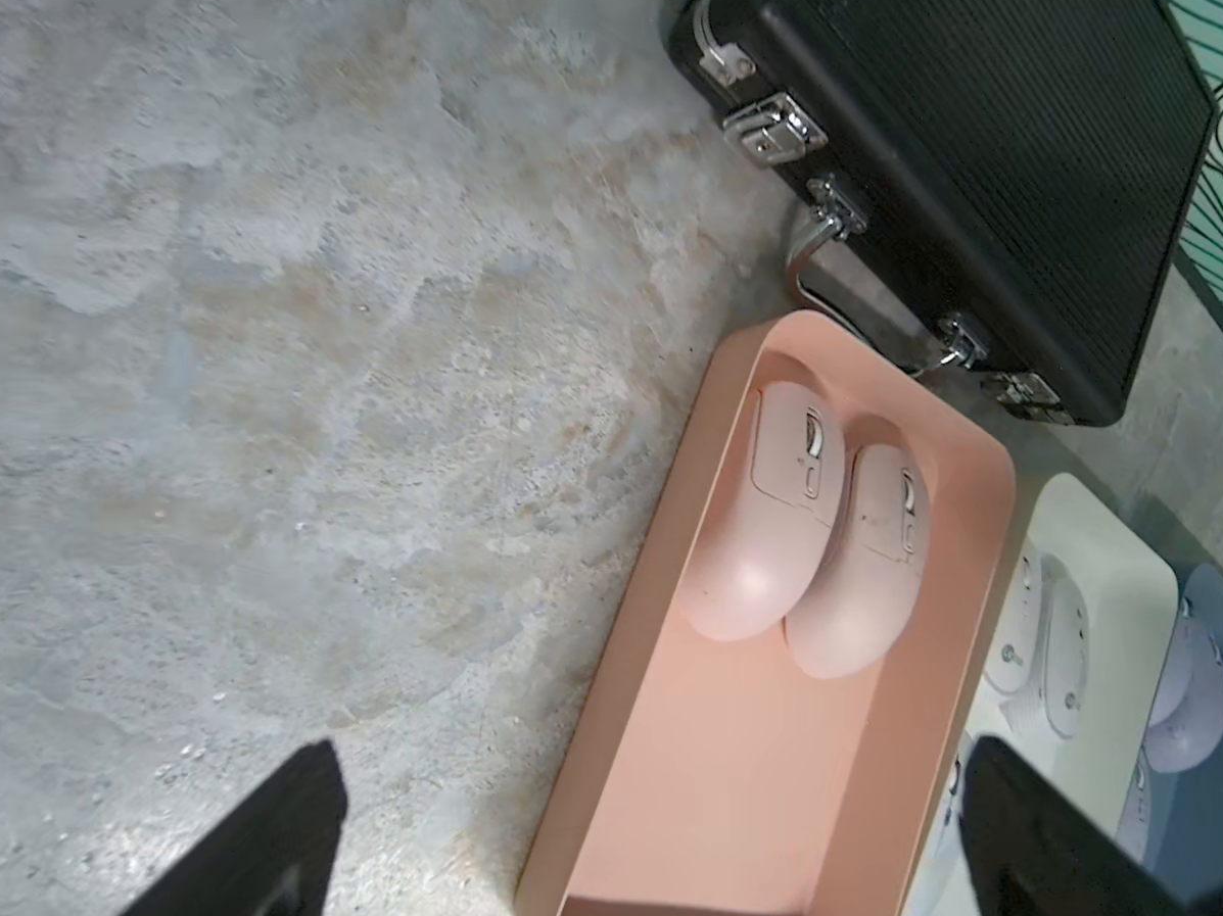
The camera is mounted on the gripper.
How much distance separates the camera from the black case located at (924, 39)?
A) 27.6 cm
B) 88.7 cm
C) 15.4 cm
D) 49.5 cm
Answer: A
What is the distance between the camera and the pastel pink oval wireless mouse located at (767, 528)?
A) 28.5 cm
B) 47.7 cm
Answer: A
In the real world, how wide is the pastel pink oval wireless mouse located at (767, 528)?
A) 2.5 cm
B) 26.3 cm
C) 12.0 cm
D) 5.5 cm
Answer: D
